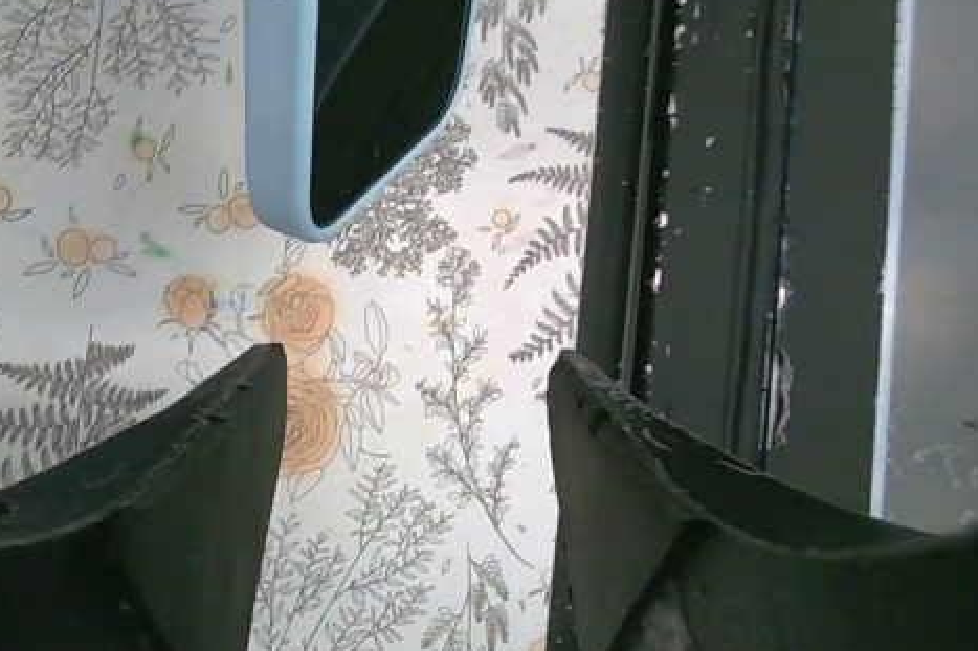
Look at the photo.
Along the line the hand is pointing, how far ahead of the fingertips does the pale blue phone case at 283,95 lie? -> roughly 1.6 cm
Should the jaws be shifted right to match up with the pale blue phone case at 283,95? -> nope
